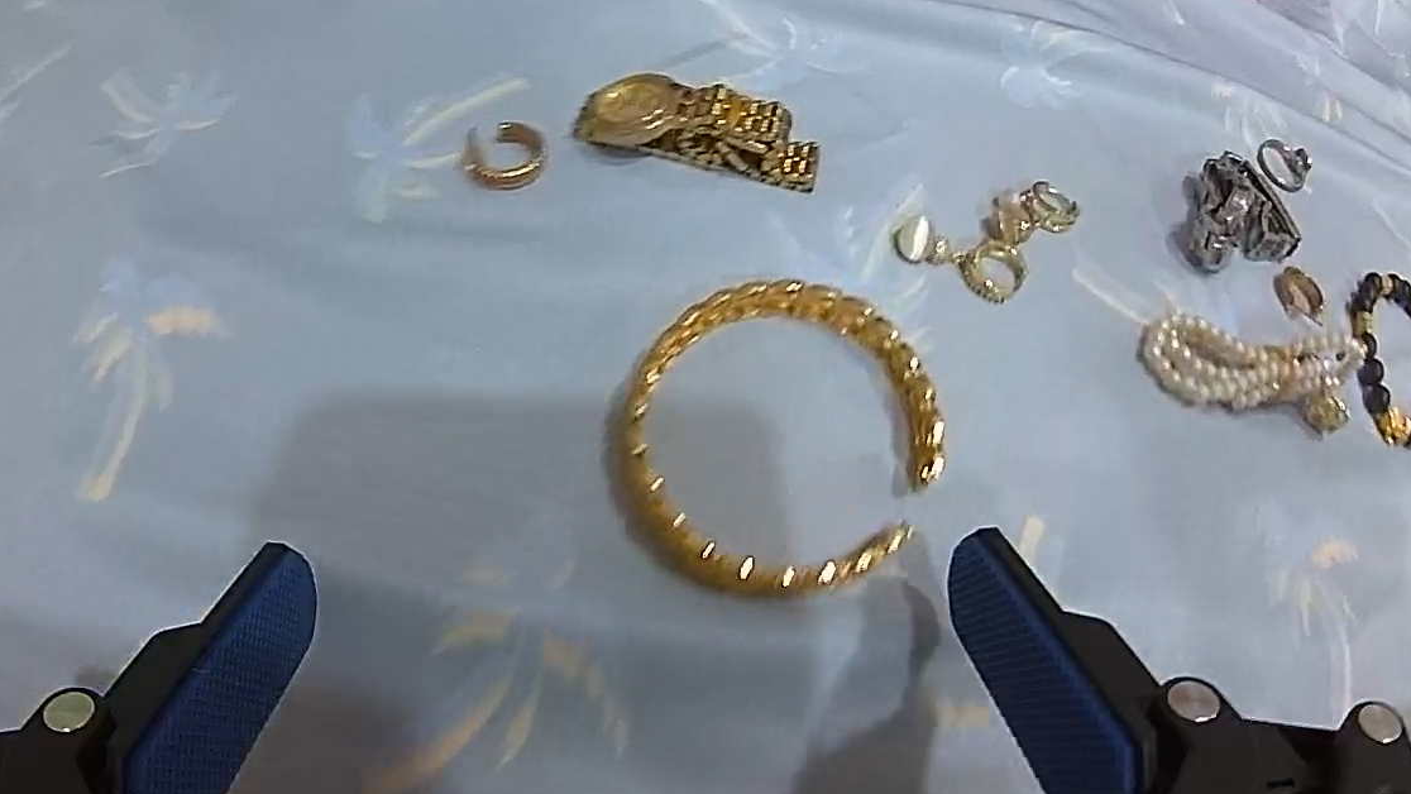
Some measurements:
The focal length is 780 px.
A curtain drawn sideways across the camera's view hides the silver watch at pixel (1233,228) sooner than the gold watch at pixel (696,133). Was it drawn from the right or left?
Right
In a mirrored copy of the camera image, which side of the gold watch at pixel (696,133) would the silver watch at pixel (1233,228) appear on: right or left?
Left
